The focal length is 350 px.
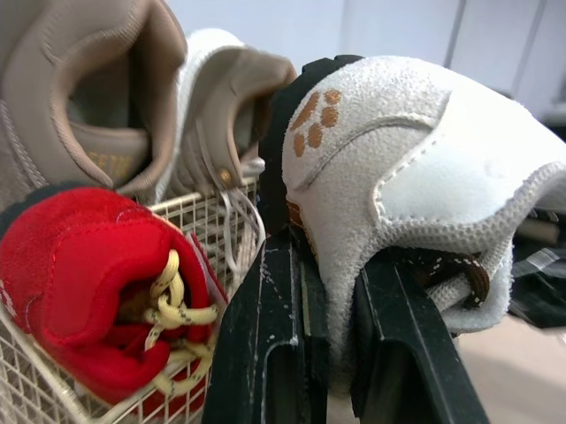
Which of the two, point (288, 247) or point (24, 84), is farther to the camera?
point (24, 84)

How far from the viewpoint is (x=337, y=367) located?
0.210 ft

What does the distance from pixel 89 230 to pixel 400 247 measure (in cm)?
10.6

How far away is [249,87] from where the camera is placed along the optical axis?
26.0 cm

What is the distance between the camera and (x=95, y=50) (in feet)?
0.50

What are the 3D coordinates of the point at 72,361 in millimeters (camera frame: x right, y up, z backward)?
(-75, -54, -122)

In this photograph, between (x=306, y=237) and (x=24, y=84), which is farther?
(x=24, y=84)

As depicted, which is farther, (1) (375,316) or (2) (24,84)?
(2) (24,84)

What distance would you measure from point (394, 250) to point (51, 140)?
0.493ft

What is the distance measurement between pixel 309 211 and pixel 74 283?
0.293 feet

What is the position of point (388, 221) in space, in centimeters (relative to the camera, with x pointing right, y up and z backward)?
(1.9, -0.2, -6.2)

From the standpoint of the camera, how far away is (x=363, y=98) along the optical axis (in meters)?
0.07

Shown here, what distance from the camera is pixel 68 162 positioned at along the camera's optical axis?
0.497 ft

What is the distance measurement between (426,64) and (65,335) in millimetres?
136

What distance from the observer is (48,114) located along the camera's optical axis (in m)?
0.15

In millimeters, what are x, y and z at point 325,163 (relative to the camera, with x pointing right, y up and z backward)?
(8, 9, -73)

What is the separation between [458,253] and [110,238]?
0.354 feet

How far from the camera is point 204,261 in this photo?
15.2cm

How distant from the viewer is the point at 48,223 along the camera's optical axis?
0.12m

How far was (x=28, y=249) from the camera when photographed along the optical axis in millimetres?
124
